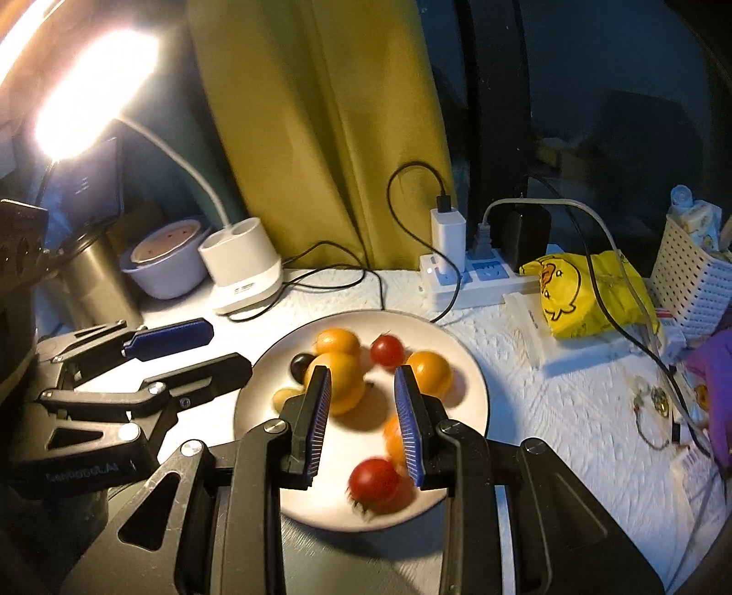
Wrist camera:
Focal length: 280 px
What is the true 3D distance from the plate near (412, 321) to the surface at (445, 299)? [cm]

Approximately 5.5 cm.

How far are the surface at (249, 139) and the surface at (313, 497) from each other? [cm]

That's roughly 33.7 cm.

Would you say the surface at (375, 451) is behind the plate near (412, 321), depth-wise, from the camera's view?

no

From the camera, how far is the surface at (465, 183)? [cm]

31.1 cm or so.

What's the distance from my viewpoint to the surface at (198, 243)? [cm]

Around 32.2 cm.

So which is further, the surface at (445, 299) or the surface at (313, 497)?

The surface at (445, 299), it's more distant.

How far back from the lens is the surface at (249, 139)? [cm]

The camera is 25.9 cm from the surface at (249, 139).

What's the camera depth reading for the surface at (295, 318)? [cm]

Depth: 29.8 cm.

